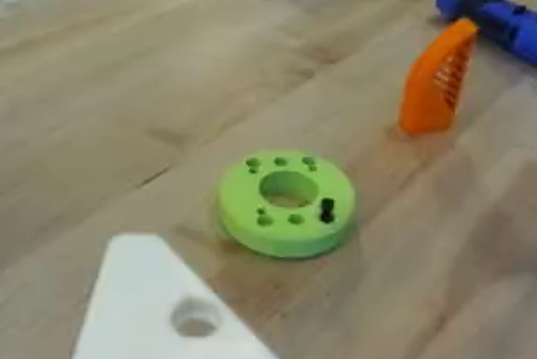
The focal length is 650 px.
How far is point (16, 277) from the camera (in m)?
0.370
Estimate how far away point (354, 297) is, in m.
0.376
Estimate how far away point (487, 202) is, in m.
0.453
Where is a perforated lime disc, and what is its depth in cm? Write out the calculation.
Position in the image: (286, 200)
Endpoints: (218, 204), (354, 204)
Size in the image = 354 - 218 = 136 px
Physical size ≈ 8.6 cm
Distance from the camera = focal length × physical size / size in the image = 650 × 8.6 / 136 = 41.1 cm
